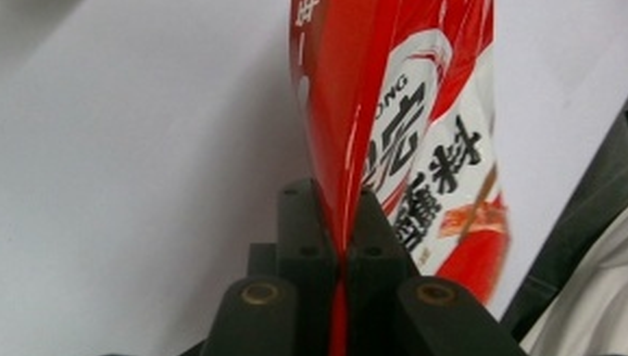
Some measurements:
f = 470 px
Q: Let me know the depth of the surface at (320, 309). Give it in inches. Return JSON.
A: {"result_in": 3.1}
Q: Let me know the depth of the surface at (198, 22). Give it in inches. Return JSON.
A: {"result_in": 7.7}
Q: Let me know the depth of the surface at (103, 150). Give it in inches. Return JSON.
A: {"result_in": 7.0}
